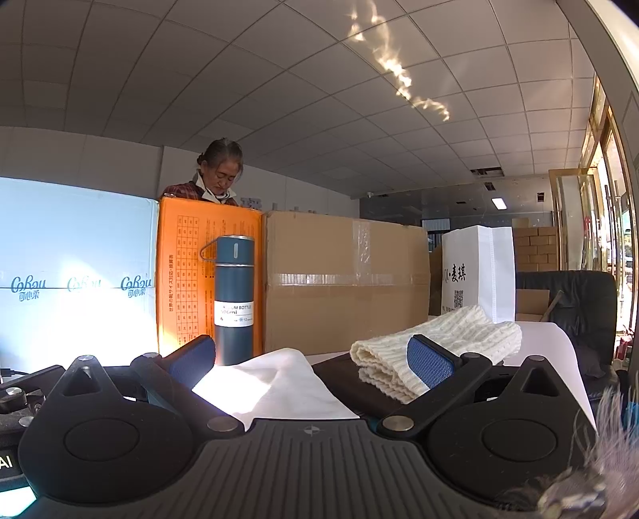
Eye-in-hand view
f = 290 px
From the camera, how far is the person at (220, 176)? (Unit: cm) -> 112.0
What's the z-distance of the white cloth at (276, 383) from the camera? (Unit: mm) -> 295
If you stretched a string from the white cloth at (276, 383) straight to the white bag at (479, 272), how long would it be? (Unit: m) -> 0.474
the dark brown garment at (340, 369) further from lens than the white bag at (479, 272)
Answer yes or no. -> No
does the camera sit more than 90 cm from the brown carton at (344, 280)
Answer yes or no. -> No
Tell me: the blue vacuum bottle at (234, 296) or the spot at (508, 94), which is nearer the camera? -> blue vacuum bottle at (234, 296)
